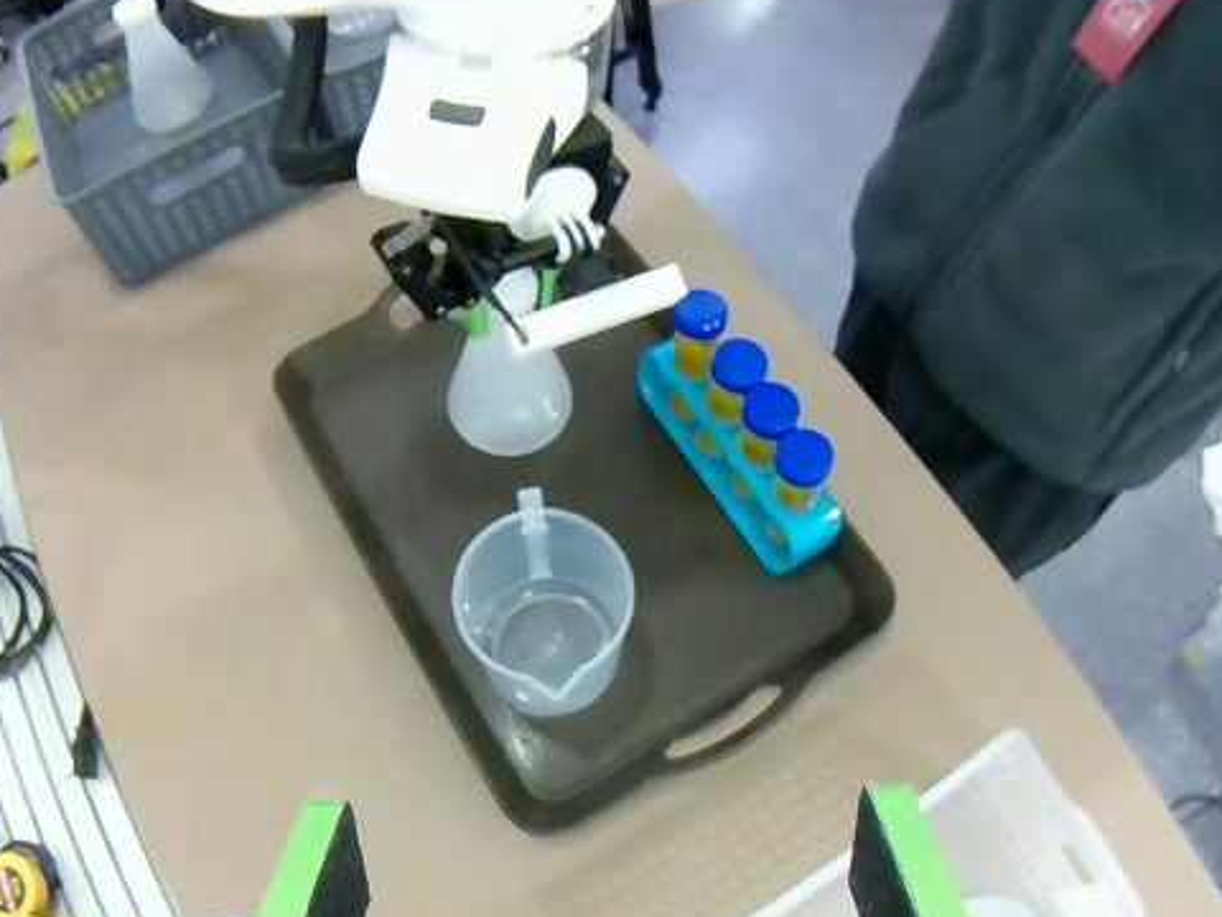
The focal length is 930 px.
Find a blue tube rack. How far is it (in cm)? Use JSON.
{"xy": [782, 536], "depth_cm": 58.3}
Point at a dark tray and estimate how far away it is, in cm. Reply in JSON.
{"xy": [726, 635], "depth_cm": 59.3}
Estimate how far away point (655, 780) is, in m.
0.533
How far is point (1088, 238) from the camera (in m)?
0.500
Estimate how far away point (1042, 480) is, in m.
0.702
